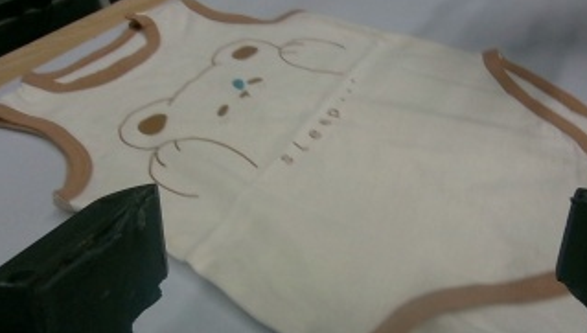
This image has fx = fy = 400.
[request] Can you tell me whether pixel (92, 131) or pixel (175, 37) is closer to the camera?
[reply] Pixel (92, 131).
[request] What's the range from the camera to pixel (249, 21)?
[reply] 41.0 centimeters.
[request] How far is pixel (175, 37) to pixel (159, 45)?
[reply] 1.8 centimeters.
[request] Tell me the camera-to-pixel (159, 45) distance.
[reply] 38.8 centimeters.
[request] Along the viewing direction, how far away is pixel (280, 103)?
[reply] 30.4 centimeters.
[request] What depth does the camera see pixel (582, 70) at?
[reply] 30.5 centimeters.
